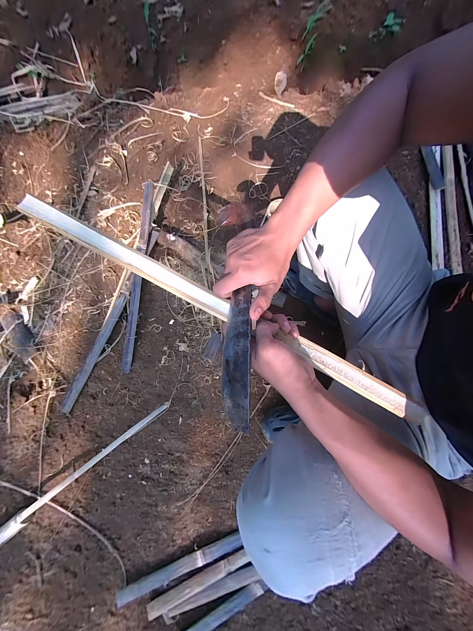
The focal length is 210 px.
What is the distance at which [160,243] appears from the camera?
750 mm

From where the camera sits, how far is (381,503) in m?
0.231

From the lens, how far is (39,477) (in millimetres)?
602

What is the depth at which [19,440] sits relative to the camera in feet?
2.049

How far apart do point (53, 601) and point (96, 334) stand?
713mm

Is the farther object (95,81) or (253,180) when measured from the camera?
(95,81)

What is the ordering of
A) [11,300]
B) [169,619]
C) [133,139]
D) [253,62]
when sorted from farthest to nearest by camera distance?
[253,62]
[133,139]
[11,300]
[169,619]

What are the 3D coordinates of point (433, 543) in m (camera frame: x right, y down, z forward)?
(0.202, 0.234, 0.211)

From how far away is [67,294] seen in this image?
0.750 metres

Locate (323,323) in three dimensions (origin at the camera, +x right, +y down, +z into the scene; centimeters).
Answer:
(28.7, 2.8, 68.2)

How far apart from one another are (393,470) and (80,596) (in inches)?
34.83

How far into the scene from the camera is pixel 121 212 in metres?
0.813

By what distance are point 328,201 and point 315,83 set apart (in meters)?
1.526

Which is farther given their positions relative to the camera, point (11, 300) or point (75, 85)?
point (75, 85)

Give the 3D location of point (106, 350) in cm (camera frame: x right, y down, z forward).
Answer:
(-42.7, 11.5, 67.7)

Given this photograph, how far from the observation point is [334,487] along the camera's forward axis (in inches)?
9.82

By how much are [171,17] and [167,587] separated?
235.0 centimetres

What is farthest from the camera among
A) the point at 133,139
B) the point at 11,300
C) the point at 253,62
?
the point at 253,62

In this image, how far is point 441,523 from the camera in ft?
0.677

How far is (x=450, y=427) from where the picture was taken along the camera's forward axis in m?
0.309

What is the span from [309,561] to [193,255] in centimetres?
69.9

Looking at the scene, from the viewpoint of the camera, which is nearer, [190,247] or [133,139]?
[190,247]

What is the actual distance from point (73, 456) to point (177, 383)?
0.365m
